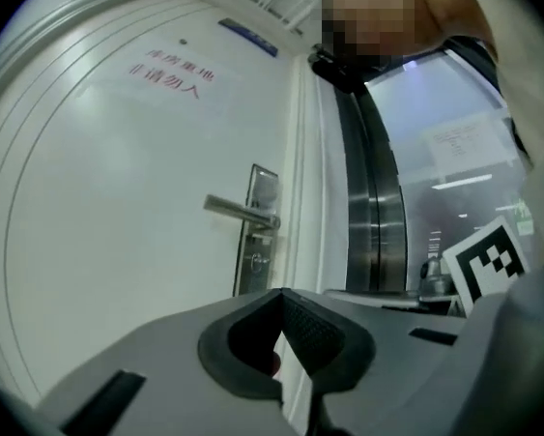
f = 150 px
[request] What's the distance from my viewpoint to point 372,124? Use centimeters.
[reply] 57.1 cm
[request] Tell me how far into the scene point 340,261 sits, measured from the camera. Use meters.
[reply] 0.428 m
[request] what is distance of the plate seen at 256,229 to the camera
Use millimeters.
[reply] 281 mm
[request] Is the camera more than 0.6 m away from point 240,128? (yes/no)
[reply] no
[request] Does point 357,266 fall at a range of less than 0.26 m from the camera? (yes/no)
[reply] no
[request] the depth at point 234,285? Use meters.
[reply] 0.245 m
